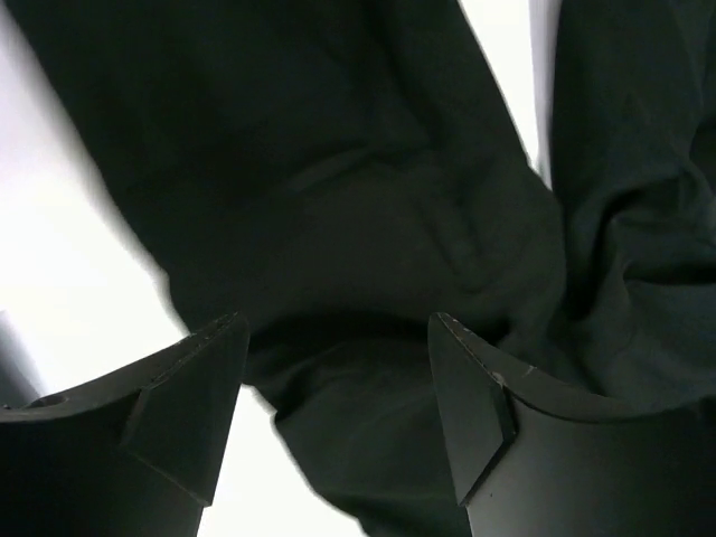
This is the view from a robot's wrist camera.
Query: What's the approach distance from the fingertips to the cloth located at column 336, row 203?
a. 180 millimeters
b. 94 millimeters
Result: b.
Query: Q: lateral offset of the cloth located at column 336, row 203 from the end effector's fingertips. Report lengths in millimetres.
Result: left 7 millimeters
